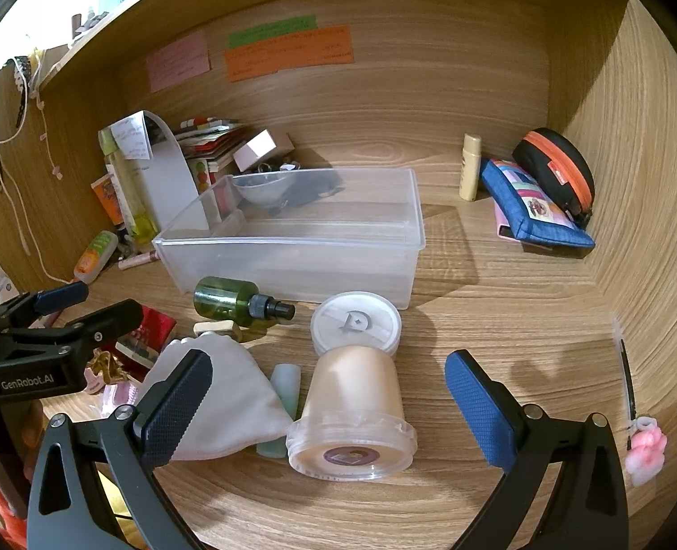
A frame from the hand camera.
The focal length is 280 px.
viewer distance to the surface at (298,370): 19.8 centimeters.
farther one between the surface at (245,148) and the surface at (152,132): The surface at (245,148).
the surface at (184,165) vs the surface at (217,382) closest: The surface at (217,382).
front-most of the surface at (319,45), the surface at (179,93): The surface at (319,45).
